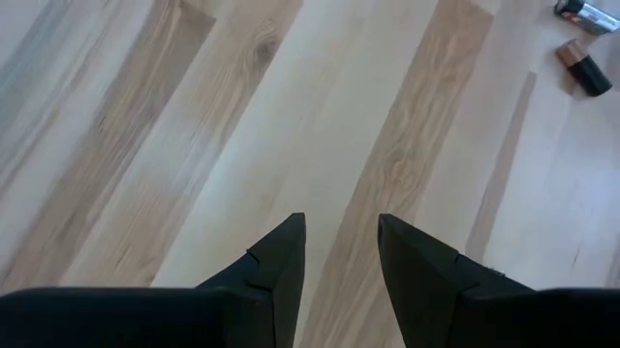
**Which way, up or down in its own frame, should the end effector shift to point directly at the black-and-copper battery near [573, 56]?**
Up

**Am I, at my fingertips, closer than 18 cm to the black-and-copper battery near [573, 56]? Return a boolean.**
False

